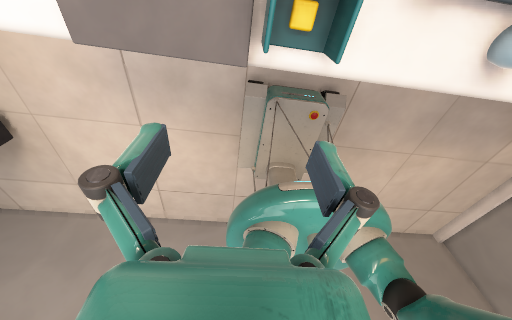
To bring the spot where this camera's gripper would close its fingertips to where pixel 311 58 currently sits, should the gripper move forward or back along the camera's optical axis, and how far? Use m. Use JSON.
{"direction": "forward", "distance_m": 0.140}

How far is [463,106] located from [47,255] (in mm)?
2974

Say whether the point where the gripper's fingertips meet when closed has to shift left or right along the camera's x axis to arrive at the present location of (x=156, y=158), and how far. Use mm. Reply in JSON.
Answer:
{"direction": "left", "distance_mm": 47}

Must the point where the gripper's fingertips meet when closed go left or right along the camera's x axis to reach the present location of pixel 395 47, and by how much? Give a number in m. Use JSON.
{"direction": "right", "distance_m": 0.199}

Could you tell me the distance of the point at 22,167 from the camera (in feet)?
4.594

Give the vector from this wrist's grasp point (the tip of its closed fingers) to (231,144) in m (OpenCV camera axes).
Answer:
(-0.152, -0.093, 1.164)

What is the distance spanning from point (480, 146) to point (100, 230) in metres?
2.946

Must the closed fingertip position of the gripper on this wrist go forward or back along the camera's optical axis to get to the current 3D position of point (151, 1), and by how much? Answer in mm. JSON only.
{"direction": "forward", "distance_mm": 86}

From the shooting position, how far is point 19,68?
0.977m

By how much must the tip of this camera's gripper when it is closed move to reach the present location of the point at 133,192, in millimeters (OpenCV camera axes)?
(-51, 25, -38)

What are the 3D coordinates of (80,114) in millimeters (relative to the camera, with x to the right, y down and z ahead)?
(-1015, -263, 1143)

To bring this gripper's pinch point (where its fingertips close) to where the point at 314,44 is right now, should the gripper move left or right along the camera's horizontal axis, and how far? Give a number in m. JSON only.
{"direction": "right", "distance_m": 0.087}

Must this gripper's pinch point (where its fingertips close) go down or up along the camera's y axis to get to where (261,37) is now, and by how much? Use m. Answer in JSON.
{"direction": "up", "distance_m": 0.151}

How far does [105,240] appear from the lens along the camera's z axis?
1.619 metres

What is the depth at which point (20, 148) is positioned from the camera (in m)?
1.292

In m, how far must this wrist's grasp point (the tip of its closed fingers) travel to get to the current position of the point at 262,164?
0.991

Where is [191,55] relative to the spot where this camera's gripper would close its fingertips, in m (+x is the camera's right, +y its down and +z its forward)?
(-0.075, -0.127, 0.123)

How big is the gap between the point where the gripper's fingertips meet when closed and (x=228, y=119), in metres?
1.081

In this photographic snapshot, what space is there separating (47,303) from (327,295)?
204.5cm

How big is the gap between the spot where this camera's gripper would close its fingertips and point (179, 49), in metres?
0.198
